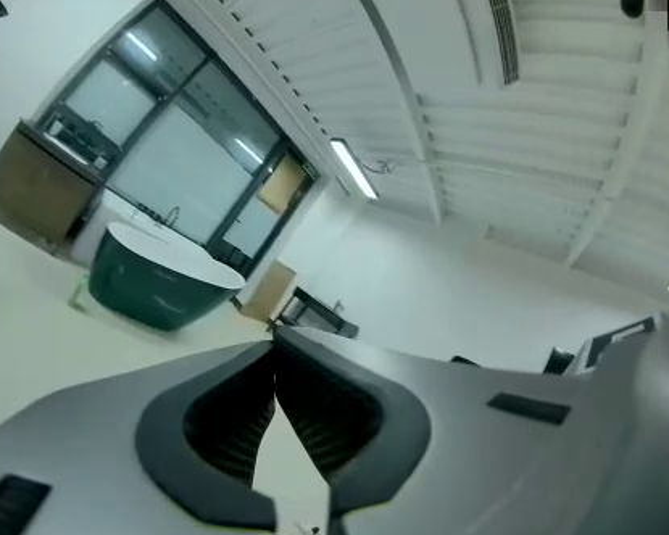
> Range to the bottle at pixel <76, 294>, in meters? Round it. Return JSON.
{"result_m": 1.0}
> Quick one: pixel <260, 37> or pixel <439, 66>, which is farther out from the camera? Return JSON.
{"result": "pixel <260, 37>"}
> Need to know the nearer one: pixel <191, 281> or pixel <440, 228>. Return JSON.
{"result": "pixel <191, 281>"}
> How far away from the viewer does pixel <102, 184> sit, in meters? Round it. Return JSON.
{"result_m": 1.7}
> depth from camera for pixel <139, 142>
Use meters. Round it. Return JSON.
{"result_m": 1.8}
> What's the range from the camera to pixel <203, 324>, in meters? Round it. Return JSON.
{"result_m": 2.3}
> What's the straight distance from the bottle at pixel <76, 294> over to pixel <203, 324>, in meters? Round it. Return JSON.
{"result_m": 1.4}
